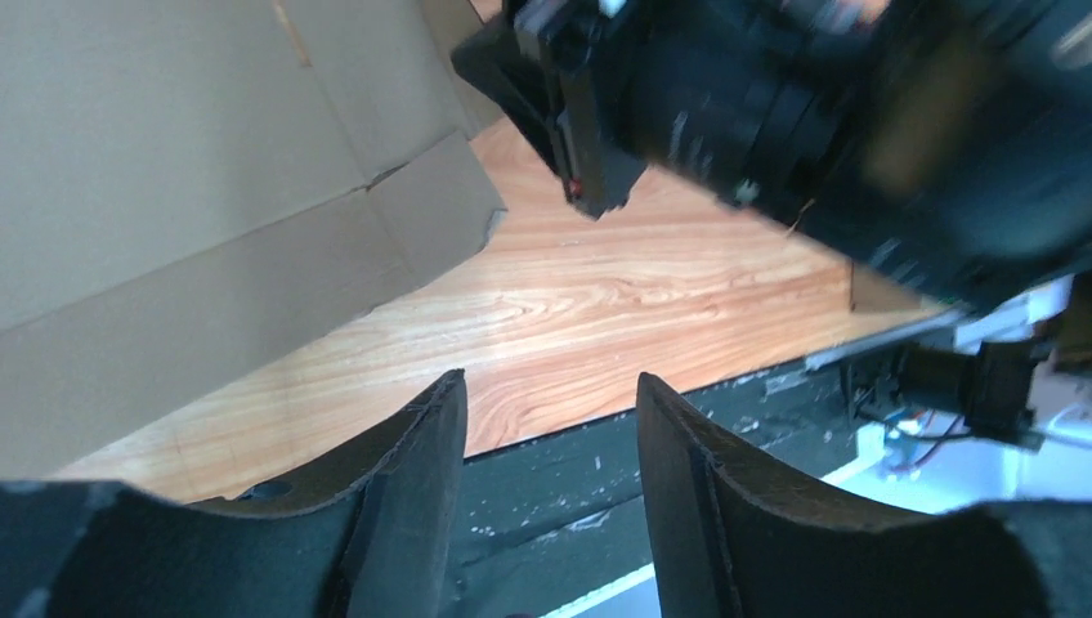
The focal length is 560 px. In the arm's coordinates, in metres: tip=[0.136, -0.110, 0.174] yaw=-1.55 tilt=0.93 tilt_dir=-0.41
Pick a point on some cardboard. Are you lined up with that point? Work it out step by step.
Cardboard: pixel (210, 122)
Where the gripper would land if lowered vertically: (391, 323)
Gap right in the image ≈ -0.081 m
Gap up in the image ≈ 0.093 m
Image right, in the arm's axes = (cos(yaw), sin(yaw)) = (cos(-1.55), sin(-1.55)) = (0.021, -1.000)
Image up, in the arm's axes = (-sin(yaw), cos(yaw)) = (1.000, 0.021)
Move = gap right × image right + gap up × image up = -0.081 × (0.021, -1.000) + 0.093 × (1.000, 0.021) = (0.091, 0.083) m
New position = tip + move = (0.136, -0.110) + (0.091, 0.083) = (0.227, -0.027) m
Length of the move = √(0.091² + 0.083²) = 0.123 m
Lined up (within 0.02 m)? 0.123 ≥ 0.02, so no
